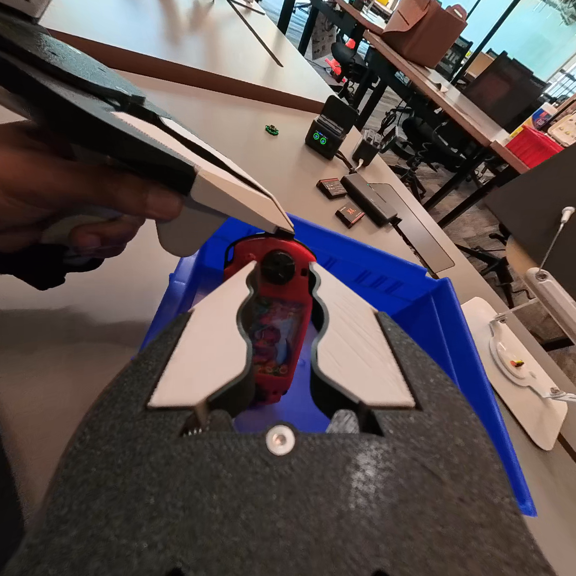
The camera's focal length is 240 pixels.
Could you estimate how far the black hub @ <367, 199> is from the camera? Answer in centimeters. 48.2
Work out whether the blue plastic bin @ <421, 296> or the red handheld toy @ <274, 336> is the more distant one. blue plastic bin
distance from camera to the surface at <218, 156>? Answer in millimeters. 148
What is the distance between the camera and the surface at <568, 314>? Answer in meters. 0.282
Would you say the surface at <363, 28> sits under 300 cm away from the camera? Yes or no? yes
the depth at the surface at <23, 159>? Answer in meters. 0.111
